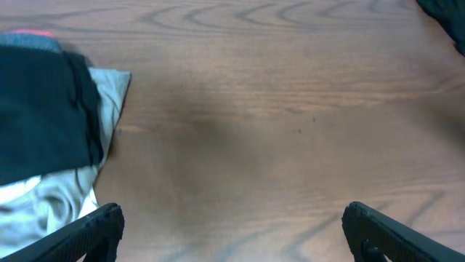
(1) What forward distance along the gripper's pointing direction separates the fingertips from the black garment located at 51,144?
Solution: 6.5 inches.
(2) Tell me the sideways distance I'd have to cover to line up with the black garment located at 51,144.
Solution: 8.3 inches left.
